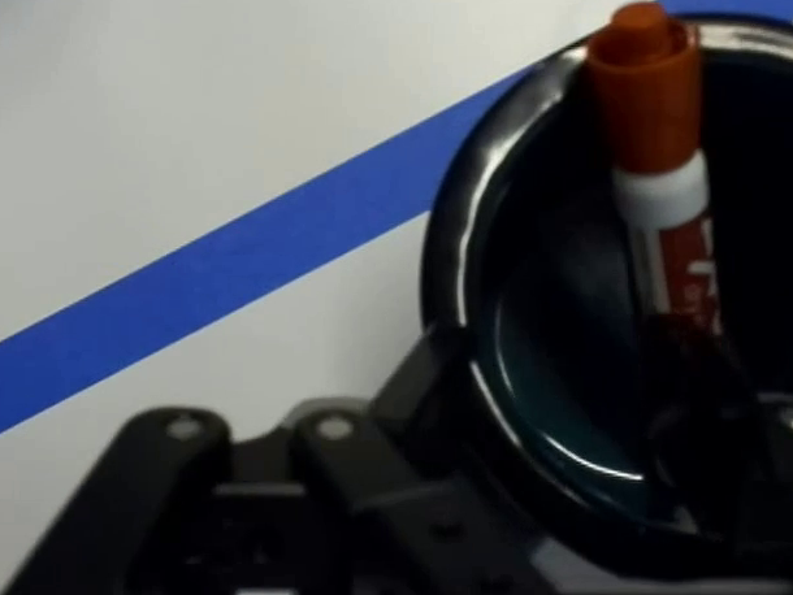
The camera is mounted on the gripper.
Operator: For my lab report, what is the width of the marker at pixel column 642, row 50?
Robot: About 16 millimetres
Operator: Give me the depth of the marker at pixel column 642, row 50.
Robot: About 157 millimetres
